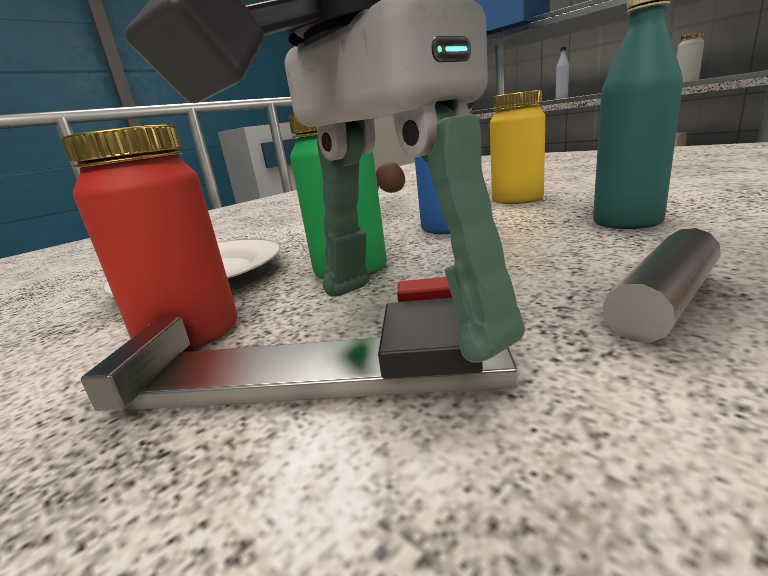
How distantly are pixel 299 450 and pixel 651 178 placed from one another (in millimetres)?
410

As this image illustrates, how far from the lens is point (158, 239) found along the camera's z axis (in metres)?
0.260

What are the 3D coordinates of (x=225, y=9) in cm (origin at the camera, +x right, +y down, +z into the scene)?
(-4.3, -7.5, 11.0)

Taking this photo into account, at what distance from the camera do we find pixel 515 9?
2.028m

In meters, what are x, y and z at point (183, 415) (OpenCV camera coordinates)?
(-0.109, 0.070, 0.223)

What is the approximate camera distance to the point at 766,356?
207 millimetres

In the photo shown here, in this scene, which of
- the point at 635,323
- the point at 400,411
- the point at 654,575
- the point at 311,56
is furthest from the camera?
the point at 635,323

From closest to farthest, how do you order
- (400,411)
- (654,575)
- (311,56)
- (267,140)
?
1. (654,575)
2. (311,56)
3. (400,411)
4. (267,140)

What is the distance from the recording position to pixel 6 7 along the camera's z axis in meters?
2.562

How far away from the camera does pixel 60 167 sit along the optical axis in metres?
2.885

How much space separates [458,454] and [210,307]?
204mm

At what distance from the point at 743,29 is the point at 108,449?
10.723 feet

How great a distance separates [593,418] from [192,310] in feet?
0.822

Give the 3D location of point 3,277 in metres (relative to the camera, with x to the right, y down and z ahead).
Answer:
(-0.539, -0.015, 0.579)

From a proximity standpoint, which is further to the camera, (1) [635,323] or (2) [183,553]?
(1) [635,323]

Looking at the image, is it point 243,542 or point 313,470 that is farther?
point 313,470

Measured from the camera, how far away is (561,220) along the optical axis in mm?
490

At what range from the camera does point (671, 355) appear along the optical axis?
21.8cm

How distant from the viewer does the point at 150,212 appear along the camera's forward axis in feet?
0.833

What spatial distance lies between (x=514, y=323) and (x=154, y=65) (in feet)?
0.488

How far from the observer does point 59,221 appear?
2935mm

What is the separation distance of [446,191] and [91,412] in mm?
236

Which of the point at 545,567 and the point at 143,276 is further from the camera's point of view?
the point at 143,276
